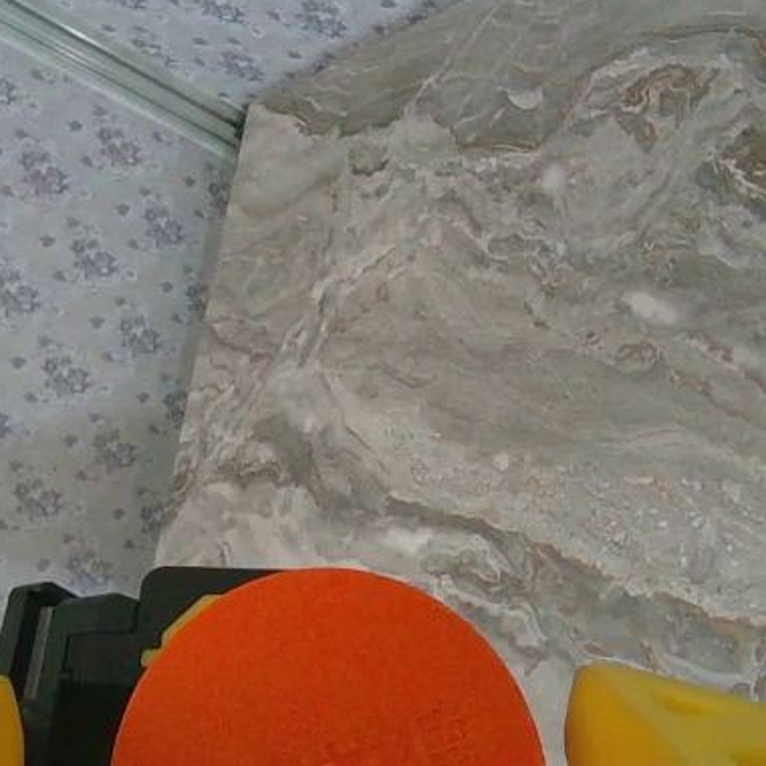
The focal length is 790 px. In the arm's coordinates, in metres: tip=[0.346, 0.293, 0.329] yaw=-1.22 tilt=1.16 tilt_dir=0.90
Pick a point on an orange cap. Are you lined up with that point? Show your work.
Orange cap: at (327, 736)
Spot straight below the gripper: (314, 711)
Gap right in the picture ~ -0.001 m
Gap up in the picture ~ -0.003 m
Picture right, in the arm's axes = (cos(yaw), sin(yaw)) = (cos(-1.22), sin(-1.22)) = (0.344, -0.939)
Picture up, in the arm's axes = (-sin(yaw), cos(yaw)) = (0.939, 0.344)
Move = gap right * picture right + gap up * picture up = -0.001 * (0.344, -0.939) + (-0.003) * (0.939, 0.344) = (-0.003, 0.000) m
Target = tip + move = (0.346, 0.293) + (-0.003, 0.000) = (0.343, 0.293) m
Length of the move = sqrt((-0.003)**2 + 0.000**2) = 0.003 m
Lined up (within 0.02 m)? 0.003 < 0.02, so yes
